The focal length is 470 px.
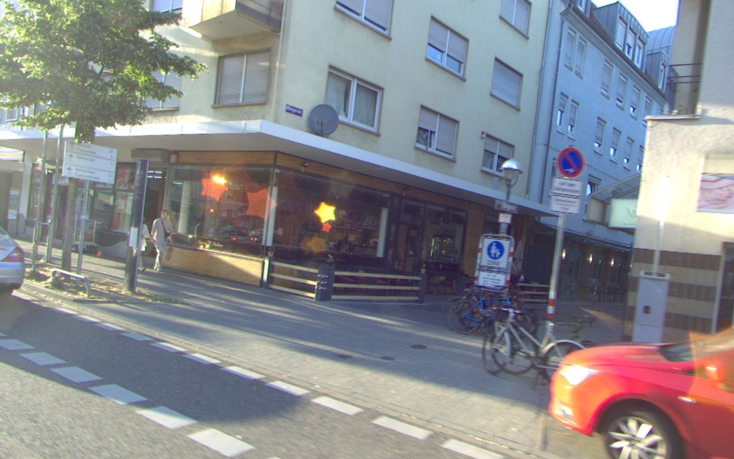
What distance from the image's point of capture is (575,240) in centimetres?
2483

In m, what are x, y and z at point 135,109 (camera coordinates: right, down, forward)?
(-4.63, -2.31, 9.86)

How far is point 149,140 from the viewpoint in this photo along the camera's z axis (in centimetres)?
1408

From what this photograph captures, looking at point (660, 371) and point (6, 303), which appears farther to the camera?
point (6, 303)

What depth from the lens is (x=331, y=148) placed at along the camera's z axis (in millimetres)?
12022

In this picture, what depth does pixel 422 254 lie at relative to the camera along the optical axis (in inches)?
678

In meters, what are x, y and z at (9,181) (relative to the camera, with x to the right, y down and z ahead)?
(-17.51, -2.24, 24.33)

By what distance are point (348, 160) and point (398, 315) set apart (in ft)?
14.2

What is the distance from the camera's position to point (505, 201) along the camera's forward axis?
17106 millimetres

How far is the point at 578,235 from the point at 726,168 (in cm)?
1482

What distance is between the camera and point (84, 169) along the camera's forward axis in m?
10.3

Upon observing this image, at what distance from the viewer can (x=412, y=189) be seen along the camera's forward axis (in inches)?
650

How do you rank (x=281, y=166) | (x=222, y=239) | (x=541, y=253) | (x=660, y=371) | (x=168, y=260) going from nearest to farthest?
(x=660, y=371), (x=281, y=166), (x=168, y=260), (x=222, y=239), (x=541, y=253)

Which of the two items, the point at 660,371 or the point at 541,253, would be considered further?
the point at 541,253

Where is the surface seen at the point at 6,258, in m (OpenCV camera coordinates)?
(-5.34, 0.43, 7.29)

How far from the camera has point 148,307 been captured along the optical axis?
9.21m

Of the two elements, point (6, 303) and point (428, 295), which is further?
point (428, 295)

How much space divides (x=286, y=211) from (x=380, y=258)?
16.5 feet

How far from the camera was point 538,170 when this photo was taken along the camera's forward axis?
21.3 metres

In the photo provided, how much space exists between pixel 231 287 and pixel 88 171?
4.23 meters

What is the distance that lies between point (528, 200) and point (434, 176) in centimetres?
871

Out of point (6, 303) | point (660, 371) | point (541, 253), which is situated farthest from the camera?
point (541, 253)

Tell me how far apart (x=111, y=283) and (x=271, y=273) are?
3729 millimetres
